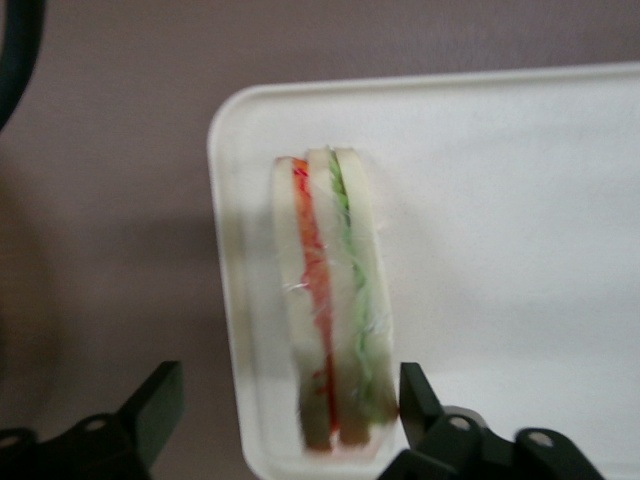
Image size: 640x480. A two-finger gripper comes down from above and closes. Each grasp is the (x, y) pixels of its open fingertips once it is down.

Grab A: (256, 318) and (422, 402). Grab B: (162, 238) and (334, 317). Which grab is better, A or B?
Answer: A

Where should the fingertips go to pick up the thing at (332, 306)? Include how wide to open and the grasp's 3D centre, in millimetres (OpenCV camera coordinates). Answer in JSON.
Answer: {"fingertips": [[270, 299], [412, 277]], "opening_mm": 61, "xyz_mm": [7, 18, 165]}

